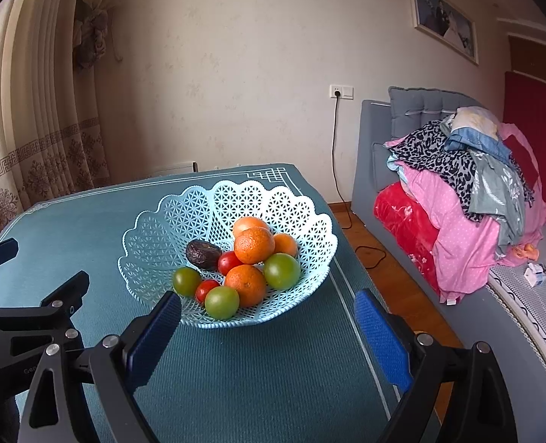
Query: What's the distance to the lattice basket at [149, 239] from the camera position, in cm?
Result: 23.8 centimetres
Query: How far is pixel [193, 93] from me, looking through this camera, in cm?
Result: 116.0 centimetres
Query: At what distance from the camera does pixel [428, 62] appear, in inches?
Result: 49.0 inches
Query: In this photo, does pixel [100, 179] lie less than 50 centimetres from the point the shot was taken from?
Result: no
